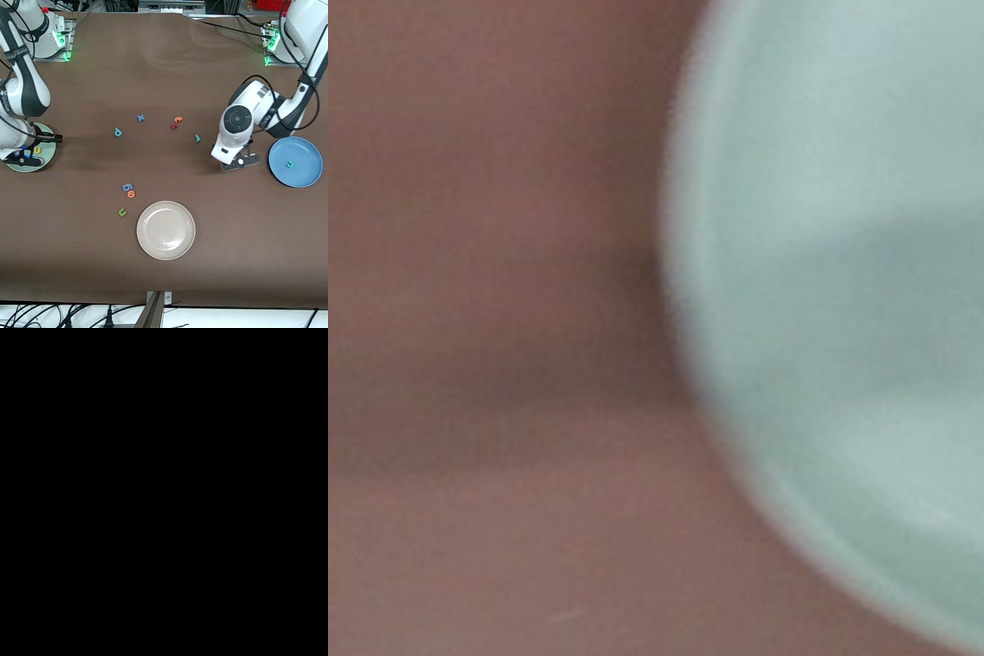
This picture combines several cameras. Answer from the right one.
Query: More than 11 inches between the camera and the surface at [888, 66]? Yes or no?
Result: no
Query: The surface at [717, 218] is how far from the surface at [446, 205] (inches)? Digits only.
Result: 2.0
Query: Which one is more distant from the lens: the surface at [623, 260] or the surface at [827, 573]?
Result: surface at [827, 573]
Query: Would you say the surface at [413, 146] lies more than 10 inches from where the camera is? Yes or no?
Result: no
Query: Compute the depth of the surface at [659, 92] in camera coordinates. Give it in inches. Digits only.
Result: 7.9
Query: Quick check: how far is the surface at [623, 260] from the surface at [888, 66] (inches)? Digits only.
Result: 2.3
